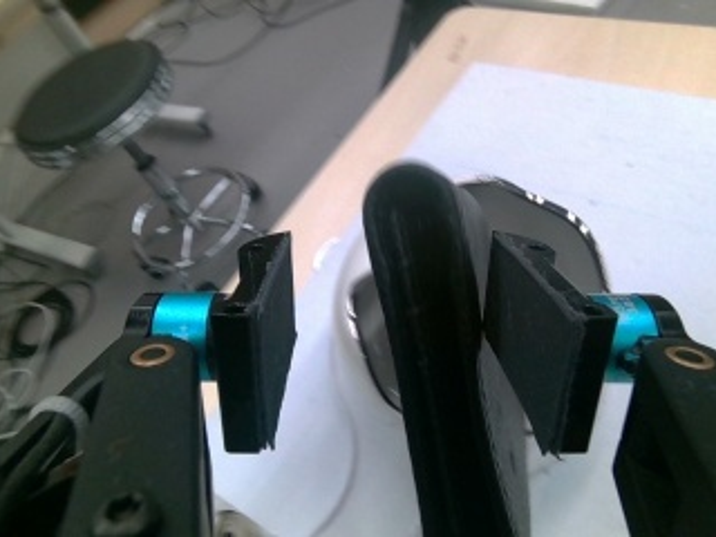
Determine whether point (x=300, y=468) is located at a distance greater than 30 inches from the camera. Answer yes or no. No
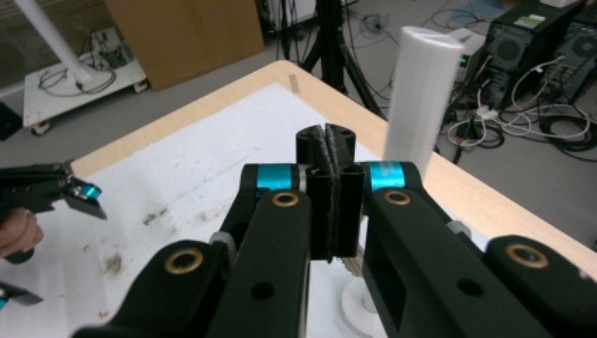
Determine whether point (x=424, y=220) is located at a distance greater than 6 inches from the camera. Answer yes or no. No
